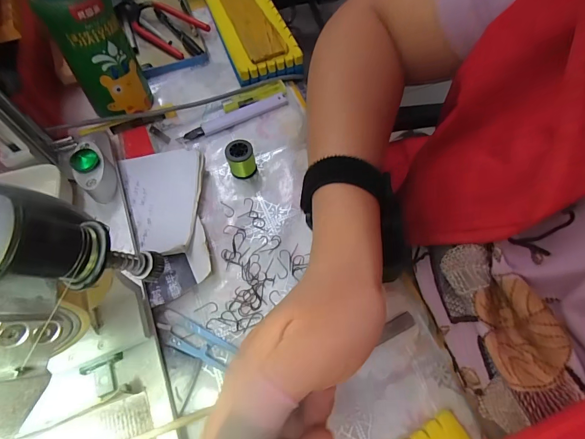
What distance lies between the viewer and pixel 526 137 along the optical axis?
201mm

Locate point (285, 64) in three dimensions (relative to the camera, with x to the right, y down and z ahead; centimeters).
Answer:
(-0.8, -18.6, 41.2)

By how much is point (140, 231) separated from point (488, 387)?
300 mm

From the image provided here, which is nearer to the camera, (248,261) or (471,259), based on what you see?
(471,259)

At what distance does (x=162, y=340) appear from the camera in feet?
0.89

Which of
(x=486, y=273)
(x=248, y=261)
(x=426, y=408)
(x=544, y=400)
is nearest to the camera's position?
(x=544, y=400)

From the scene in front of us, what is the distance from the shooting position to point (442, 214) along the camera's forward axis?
259 mm

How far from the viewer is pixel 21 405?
11.5 centimetres

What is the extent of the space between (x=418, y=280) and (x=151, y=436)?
0.23 m

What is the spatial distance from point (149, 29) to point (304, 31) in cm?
82.8

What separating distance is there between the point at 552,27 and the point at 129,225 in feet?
1.08

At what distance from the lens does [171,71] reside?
0.43 meters

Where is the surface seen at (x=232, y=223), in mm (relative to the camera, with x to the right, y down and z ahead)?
(-58, 4, 330)

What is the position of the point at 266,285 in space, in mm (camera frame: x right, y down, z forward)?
(-22, 57, 299)

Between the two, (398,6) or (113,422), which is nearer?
(113,422)

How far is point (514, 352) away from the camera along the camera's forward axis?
0.658 feet

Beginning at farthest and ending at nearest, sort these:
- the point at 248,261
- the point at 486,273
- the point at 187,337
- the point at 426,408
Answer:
the point at 248,261, the point at 187,337, the point at 426,408, the point at 486,273

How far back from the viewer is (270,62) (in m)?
0.40

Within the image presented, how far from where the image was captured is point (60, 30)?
0.30 meters

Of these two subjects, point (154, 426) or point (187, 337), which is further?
point (187, 337)

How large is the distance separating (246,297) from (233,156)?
135 millimetres

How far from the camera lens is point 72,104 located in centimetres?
42.2

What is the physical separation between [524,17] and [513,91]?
3.9 centimetres
